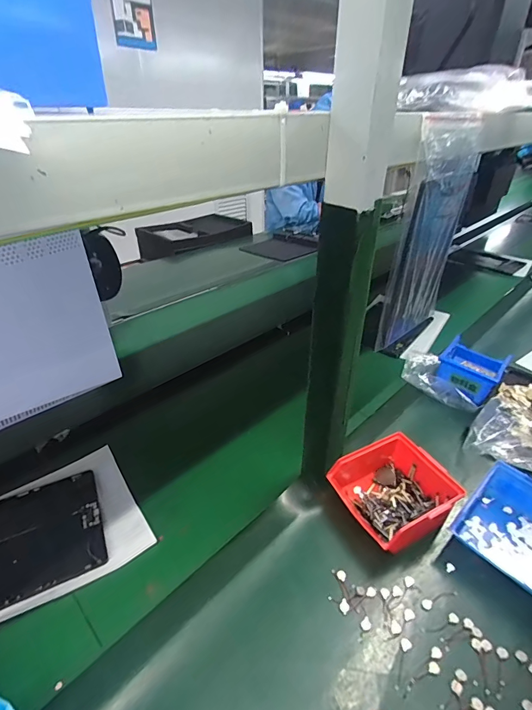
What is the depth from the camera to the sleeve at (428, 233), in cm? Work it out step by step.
Edge pixels: (455, 113), (403, 351)
Physical span across the line of sight ≈ 36.3 cm
Apparent span = sqrt((455 - 403)^2 + (351 - 113)^2) = 244 px
Focal length ≈ 380 px
Depth = focal length * physical span / apparent span = 380 * 36.3 / 244 = 56.5 cm
